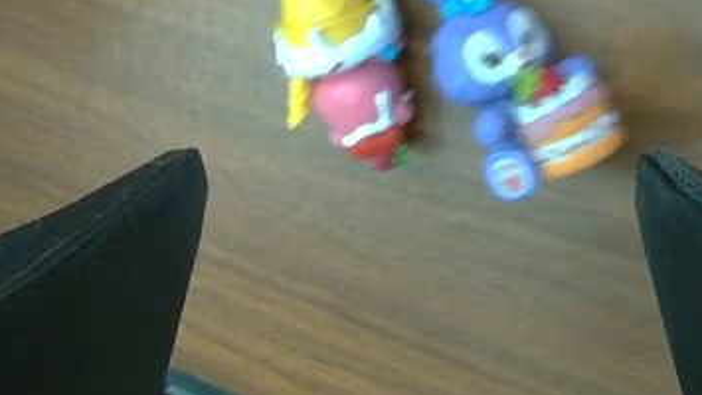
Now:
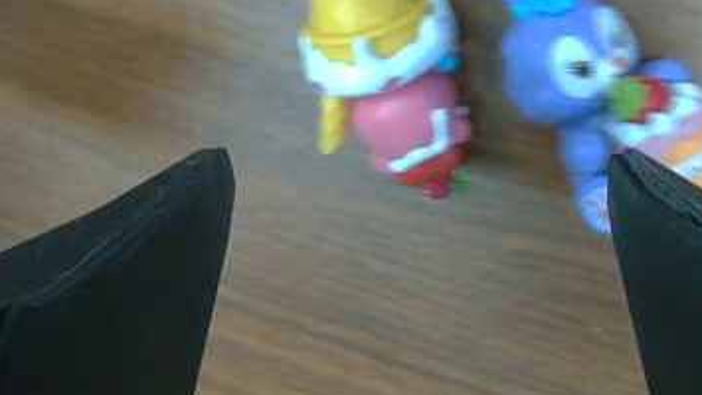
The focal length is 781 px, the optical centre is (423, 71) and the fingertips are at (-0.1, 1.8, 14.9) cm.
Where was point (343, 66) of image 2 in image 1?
[300, 51]
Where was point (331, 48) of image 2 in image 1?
[292, 37]
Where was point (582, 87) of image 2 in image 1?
[491, 75]
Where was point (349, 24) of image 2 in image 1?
[306, 17]
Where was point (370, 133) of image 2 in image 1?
[327, 111]
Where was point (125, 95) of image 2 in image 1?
[144, 79]
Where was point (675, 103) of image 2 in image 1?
[562, 90]
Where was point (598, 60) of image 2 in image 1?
[507, 52]
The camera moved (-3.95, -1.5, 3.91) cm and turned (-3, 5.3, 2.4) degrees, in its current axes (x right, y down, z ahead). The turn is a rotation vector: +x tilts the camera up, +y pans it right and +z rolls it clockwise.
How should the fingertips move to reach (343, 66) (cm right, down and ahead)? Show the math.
Match in image 1: (300, 51)
Lens distortion: small
With the camera's turn undone = (300, 51) rotated by (3, -5.3, -2.4) degrees = (223, 16)
Disparity in x = 223 - 343 = -120 px
Pixels from centre = 223 - 423 = -200 px
Depth = (focal length * move right - pixels from centre * move ahead) / disparity = (781 * (-3.95) - (-200) * 3.91) / (-120) = (-3084.95 - (-782)) / (-120) = -2302.95 / (-120) = 19.2 cm
Right of the camera = (x - centre x) * depth / focal length = (343 - 423) * 19.2 / 781 = -2.0 cm
Down from the camera = (y - centre y) * depth / focal length = (66 - 71) * 19.2 / 781 = -0.1 cm
From the fingertips = (right, down, depth) - fingertips = (-2.0, -0.1, 19.2) - (-0.1, 1.8, 14.9) = (-1.9, -1.9, 4.3) cm
Between the fingers? no
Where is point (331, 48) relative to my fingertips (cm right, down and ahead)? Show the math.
Match in image 1: (292, 37)
Lens distortion: small
With the camera's turn undone = (292, 37) rotated by (3, -5.3, -2.4) degrees = (214, 2)
Disparity in x = 214 - 331 = -117 px
Pixels from centre = 214 - 423 = -209 px
Depth = (focal length * move right - pixels from centre * move ahead) / disparity = (781 * (-3.95) - (-209) * 3.91) / (-117) = (-3084.95 - (-817.19)) / (-117) = -2267.76 / (-117) = 19.4 cm
Right of the camera = (x - centre x) * depth / focal length = (331 - 423) * 19.4 / 781 = -2.3 cm
Down from the camera = (y - centre y) * depth / focal length = (48 - 71) * 19.4 / 781 = -0.6 cm
From the fingertips = (right, down, depth) - fingertips = (-2.3, -0.6, 19.4) - (-0.1, 1.8, 14.9) = (-2.2, -2.4, 4.5) cm
Between the fingers? no
